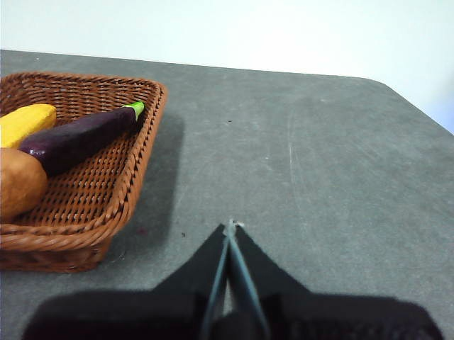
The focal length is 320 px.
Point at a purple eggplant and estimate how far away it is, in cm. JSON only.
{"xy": [77, 138], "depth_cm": 31.2}
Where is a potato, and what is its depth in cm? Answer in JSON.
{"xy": [20, 183], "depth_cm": 23.5}
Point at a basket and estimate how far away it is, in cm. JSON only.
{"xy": [135, 163], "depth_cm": 27.3}
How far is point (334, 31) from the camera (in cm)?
67.8
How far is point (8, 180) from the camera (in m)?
0.228
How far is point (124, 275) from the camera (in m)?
0.243
